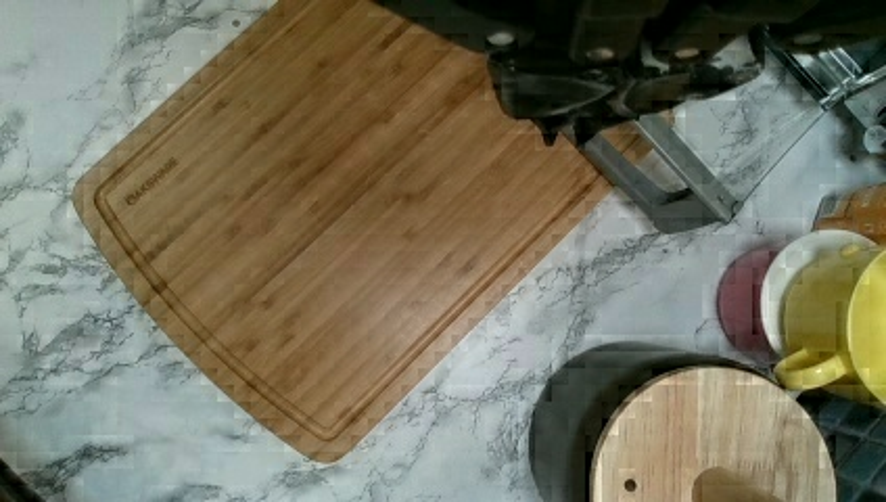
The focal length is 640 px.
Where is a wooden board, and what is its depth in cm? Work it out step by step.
Location: (335, 220)
Edges: (200, 72), (463, 335)
Span in the image = √((463 - 200)² + (335 - 72)²) = 372 px
Real span ≈ 29.4 cm
Distance = focal length · real span / span in the image = 640 · 29.4 / 372 = 50.6 cm
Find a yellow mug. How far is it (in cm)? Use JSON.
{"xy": [834, 323], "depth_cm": 38.2}
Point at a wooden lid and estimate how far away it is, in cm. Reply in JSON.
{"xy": [709, 440], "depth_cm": 37.0}
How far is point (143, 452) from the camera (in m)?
0.49
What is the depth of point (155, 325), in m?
0.49
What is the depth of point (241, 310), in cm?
49.7
